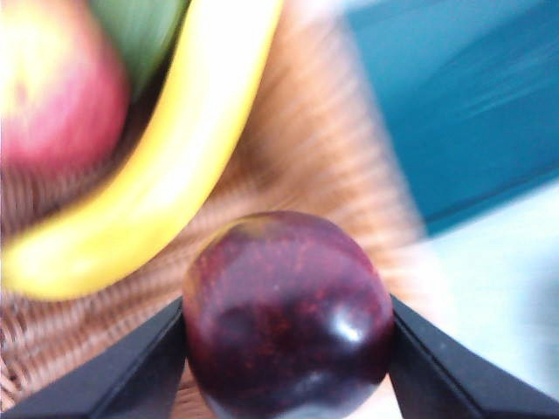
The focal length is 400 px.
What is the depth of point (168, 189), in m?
0.202
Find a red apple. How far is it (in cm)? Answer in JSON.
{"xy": [65, 85], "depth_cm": 17.8}
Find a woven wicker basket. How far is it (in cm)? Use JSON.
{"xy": [313, 154], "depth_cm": 21.3}
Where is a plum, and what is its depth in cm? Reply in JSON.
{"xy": [288, 305], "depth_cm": 9.2}
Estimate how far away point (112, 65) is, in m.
0.198
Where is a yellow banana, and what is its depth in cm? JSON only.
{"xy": [100, 239], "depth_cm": 18.9}
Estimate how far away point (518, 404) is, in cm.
6.8
